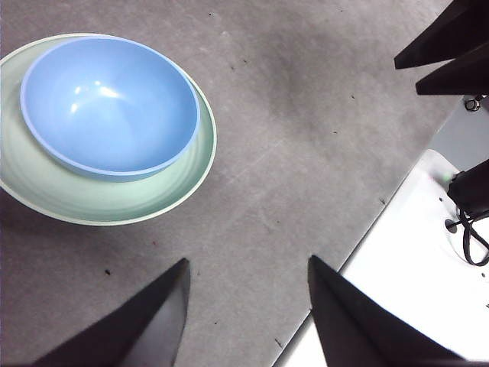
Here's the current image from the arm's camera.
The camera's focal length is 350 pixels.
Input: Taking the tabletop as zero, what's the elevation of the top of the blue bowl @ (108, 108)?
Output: 49 mm
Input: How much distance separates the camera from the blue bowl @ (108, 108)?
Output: 339 mm
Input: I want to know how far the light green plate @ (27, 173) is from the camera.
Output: 287 mm
